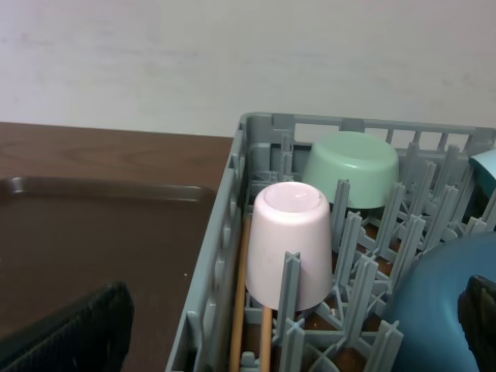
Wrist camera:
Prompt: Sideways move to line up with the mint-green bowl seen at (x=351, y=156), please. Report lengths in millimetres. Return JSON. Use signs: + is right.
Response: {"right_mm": 64}

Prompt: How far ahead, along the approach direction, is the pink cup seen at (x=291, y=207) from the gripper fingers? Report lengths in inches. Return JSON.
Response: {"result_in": 5.8}

